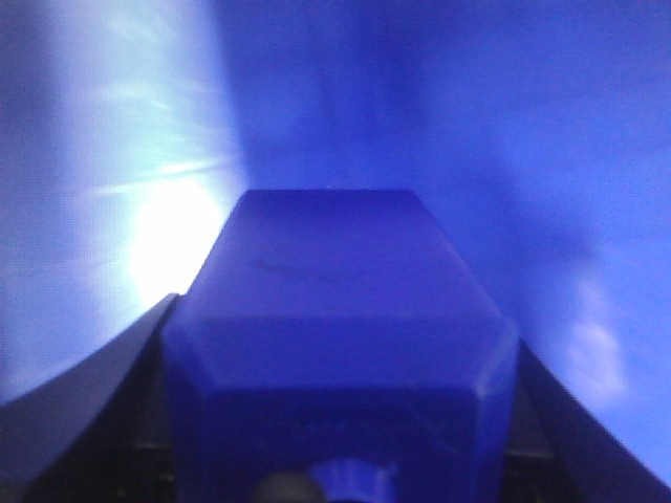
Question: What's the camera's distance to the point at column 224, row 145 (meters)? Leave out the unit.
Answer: 0.198

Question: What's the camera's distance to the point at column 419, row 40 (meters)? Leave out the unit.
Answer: 0.204

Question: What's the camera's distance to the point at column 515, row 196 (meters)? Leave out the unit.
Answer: 0.201

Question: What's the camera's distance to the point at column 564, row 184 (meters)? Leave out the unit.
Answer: 0.202

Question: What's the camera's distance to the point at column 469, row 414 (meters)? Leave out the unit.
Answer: 0.062

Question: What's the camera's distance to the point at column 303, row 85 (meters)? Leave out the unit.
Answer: 0.201

